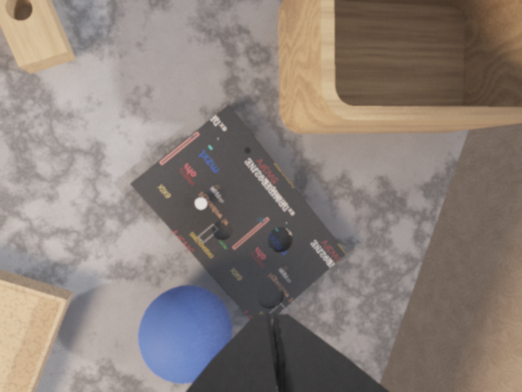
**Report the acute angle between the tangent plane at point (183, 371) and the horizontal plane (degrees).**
23°

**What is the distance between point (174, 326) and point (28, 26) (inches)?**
9.6 inches

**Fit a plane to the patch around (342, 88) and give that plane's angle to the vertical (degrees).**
90°

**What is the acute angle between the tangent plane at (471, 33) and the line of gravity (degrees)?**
0°

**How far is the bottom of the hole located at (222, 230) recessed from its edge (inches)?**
0.2 inches

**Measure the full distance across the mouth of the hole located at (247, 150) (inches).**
0.2 inches

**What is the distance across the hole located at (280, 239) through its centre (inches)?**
0.9 inches

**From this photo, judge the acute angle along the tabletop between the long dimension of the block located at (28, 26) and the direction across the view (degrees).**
69°

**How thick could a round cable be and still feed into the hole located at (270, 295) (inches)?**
1.0 inches

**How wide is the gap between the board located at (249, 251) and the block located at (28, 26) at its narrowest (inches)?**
4.1 inches

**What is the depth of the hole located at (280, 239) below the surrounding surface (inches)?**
0.4 inches

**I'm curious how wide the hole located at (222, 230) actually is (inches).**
0.7 inches

